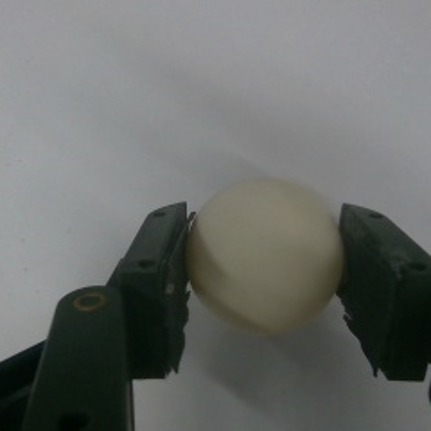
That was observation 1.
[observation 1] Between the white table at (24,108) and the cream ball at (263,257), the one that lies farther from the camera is the white table.
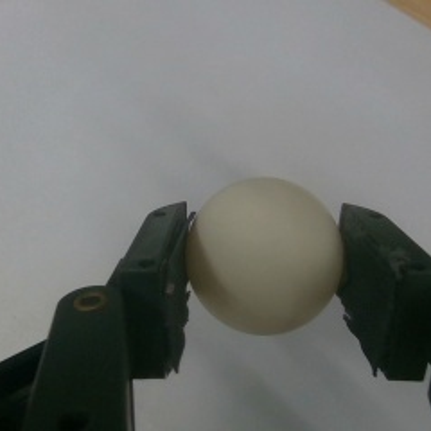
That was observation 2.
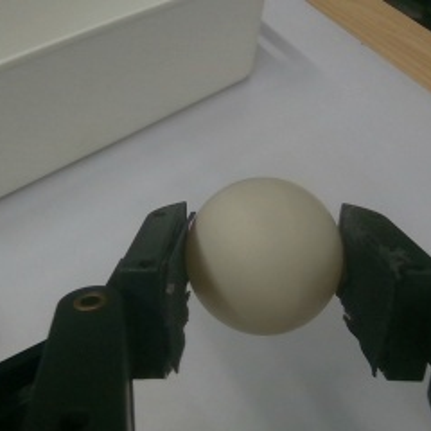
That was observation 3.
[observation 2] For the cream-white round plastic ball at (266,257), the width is 3.7 centimeters.
